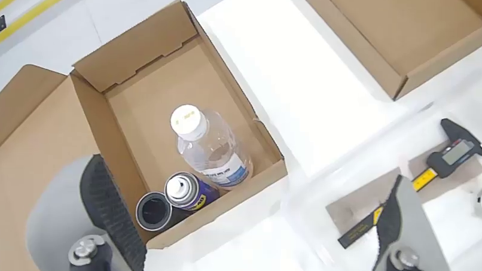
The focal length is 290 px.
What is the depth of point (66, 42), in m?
1.67
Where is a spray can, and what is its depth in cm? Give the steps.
Pixel: (188, 191)
Edge pixels: (167, 180), (206, 204)
Size in pixels = √((206 − 167)² + (204 − 180)²) = 46 px
Real size ≈ 5.7 cm
Depth = focal length × real size ÷ size in pixels = 290 × 5.7 ÷ 46 = 35.9 cm
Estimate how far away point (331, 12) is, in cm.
42.6
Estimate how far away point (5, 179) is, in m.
0.46
